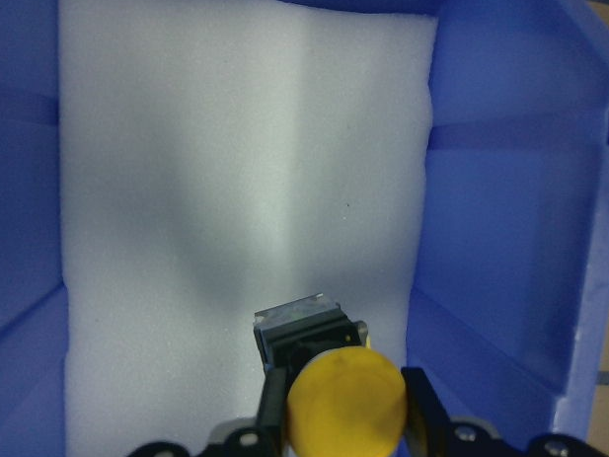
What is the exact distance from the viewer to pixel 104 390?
0.734 ft

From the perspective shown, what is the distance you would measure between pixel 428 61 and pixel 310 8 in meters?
0.063

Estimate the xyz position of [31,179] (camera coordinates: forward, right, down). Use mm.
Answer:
(179, -106, -19)

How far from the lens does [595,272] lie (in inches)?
5.21

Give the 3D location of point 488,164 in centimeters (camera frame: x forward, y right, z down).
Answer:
(18.2, 7.3, -2.6)

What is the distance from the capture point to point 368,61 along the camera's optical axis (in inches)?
8.64

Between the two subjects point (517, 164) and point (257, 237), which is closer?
point (517, 164)

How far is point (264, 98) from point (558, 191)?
131 mm

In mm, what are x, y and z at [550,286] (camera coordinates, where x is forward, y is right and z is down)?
(147, 79, 19)

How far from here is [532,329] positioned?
0.154 meters

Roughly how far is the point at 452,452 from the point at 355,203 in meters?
0.141

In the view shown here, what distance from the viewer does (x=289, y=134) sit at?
0.219 meters

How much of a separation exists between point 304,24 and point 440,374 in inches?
6.86

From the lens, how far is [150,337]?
0.224 m

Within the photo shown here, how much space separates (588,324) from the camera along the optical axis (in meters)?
0.135

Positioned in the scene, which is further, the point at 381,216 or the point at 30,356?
the point at 381,216

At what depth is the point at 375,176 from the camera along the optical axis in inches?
9.02

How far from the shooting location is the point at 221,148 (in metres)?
0.215

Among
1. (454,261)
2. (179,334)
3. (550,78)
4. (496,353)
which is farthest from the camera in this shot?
(179,334)

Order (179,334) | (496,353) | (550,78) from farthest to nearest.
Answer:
(179,334)
(496,353)
(550,78)

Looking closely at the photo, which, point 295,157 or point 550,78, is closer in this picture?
point 550,78

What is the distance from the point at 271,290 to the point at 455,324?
0.290ft

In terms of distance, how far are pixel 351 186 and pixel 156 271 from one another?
0.103 metres
